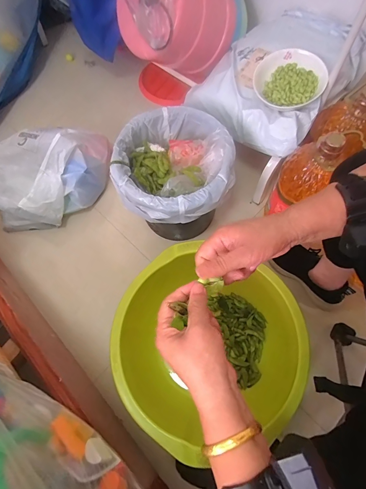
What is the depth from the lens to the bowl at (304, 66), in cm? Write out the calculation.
Opposite edges: (252, 79), (328, 79)
Physical span across the line of sight ~ 19.8 cm
Span in pixels = 328 - 252 = 76 px
Focal length ~ 290 px
Depth = focal length * physical span / span in pixels = 290 * 19.8 / 76 = 75.6 cm
